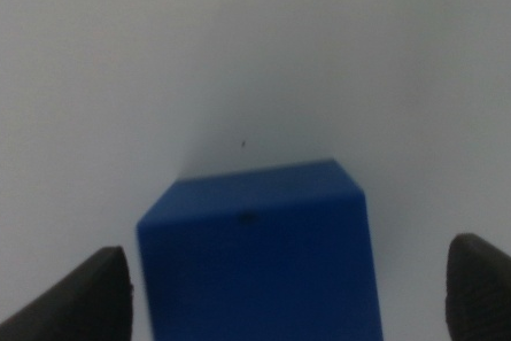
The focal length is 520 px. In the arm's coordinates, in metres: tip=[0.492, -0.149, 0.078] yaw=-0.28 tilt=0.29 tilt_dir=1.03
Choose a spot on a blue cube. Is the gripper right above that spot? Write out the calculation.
Blue cube: pixel (258, 256)
Going straight down, the gripper lands at: (289, 267)
Gap right in the picture ≈ -0.007 m
Gap up in the picture ≈ 0.003 m
Picture right, in the arm's axes = (cos(yaw), sin(yaw)) = (cos(-0.28), sin(-0.28)) = (0.961, -0.276)
Picture up, in the arm's axes = (-sin(yaw), cos(yaw)) = (0.276, 0.961)
Move = gap right × picture right + gap up × picture up = -0.007 × (0.961, -0.276) + 0.003 × (0.276, 0.961) = (-0.006, 0.005) m
Target = tip + move = (0.492, -0.149) + (-0.006, 0.005) = (0.486, -0.144) m
Distance to move = √((-0.006)² + 0.005²) = 0.008 m
Lined up (within 0.02 m)? 0.008 < 0.02, so yes
